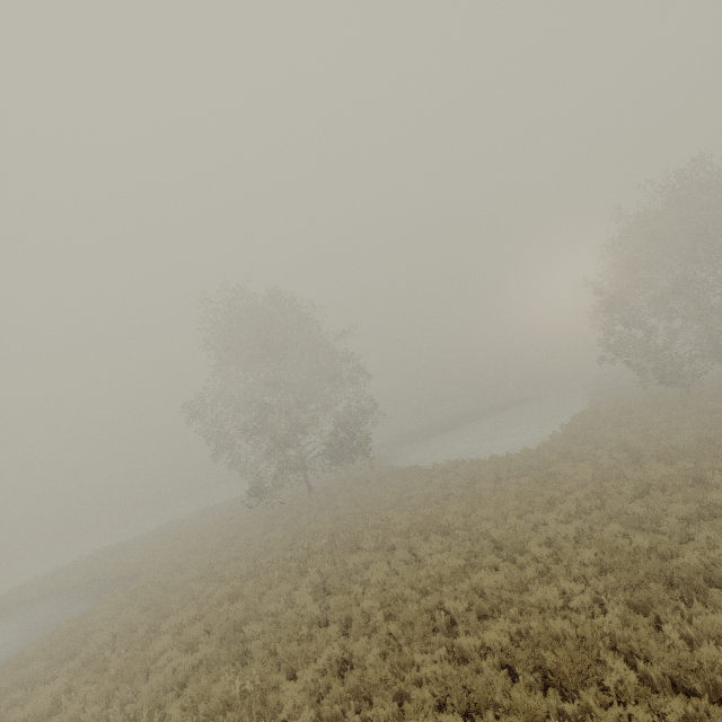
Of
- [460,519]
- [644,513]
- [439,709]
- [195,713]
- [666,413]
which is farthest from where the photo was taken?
[666,413]

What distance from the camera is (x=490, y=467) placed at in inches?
845

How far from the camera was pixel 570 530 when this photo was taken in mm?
10383

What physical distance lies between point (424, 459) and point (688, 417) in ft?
65.0

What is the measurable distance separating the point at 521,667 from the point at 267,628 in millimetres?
7102

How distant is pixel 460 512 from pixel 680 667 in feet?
31.8

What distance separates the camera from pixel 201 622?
12.2m

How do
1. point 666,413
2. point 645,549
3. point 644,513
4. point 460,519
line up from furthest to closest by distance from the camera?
point 666,413
point 460,519
point 644,513
point 645,549

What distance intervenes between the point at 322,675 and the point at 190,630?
6.35 metres

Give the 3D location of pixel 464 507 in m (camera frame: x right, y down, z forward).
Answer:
(4.54, 6.43, 15.89)

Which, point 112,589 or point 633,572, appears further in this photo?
point 112,589

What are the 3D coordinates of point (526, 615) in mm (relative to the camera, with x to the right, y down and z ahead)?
(3654, 5624, 7980)

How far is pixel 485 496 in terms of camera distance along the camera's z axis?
51.8 feet

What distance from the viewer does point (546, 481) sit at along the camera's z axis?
16.0 m

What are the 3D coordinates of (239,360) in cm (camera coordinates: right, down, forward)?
(-940, -4, 2798)

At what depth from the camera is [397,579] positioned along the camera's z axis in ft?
36.4

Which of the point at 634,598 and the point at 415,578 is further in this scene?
the point at 415,578

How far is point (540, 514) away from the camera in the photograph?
12.4 m

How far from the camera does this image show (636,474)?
1326 centimetres

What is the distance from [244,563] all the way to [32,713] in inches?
294

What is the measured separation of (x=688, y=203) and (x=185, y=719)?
33.2 m

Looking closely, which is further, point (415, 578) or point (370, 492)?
point (370, 492)

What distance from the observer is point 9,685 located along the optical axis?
12.0 meters
